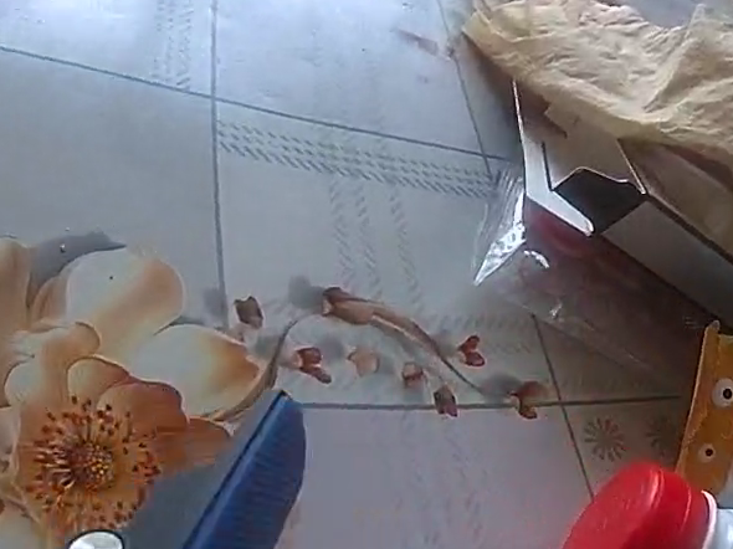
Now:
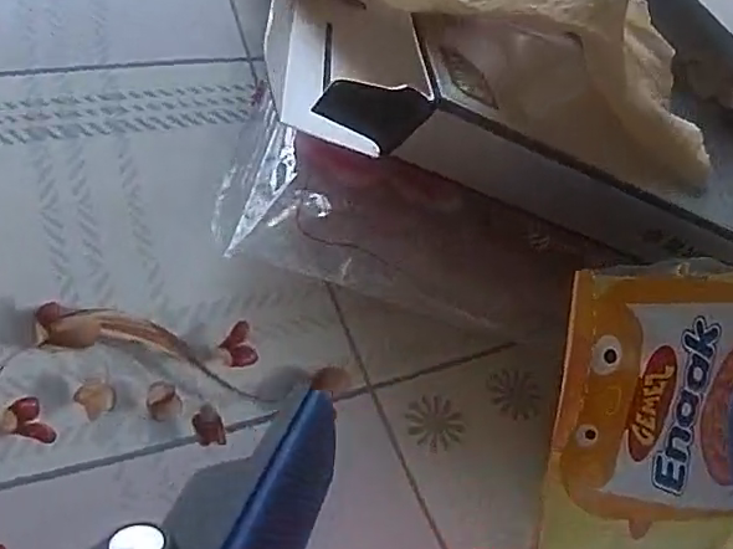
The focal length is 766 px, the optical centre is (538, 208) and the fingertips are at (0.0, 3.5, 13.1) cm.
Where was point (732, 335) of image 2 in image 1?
out of view
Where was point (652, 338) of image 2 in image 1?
out of view
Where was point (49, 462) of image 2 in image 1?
[324, 397]
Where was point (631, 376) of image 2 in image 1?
out of view
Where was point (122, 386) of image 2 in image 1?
[384, 358]
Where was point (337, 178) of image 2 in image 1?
[556, 247]
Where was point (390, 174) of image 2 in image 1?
[595, 252]
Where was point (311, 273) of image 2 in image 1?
[530, 311]
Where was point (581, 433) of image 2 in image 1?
[702, 449]
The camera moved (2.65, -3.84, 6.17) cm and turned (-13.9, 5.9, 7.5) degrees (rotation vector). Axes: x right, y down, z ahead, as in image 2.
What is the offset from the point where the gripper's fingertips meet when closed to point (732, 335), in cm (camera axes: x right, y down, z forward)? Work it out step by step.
In image 1: out of view, so can't triangulate
Depth by eye ≈ 18.7 cm
Right of the camera ≈ 4.9 cm
Down from the camera ≈ 3.2 cm
From the fingertips = (right, down, depth) - fingertips = (4.9, 3.2, 18.7) - (0.0, 3.5, 13.1) = (4.9, -0.3, 5.6) cm
Would the fingertips close on that exact spot? no
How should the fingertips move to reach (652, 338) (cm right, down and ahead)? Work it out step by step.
In image 1: out of view, so can't triangulate
Depth by eye ≈ 18.2 cm
Right of the camera = (x - centre x) * depth / focal length = (652 - 538) * 18.2 / 766 = 2.7 cm
Down from the camera = (y - centre y) * depth / focal length = (338 - 208) * 18.2 / 766 = 3.1 cm
From the fingertips = (right, down, depth) - fingertips = (2.7, 3.1, 18.2) - (0.0, 3.5, 13.1) = (2.7, -0.4, 5.1) cm
Would the fingertips close on that exact spot? no
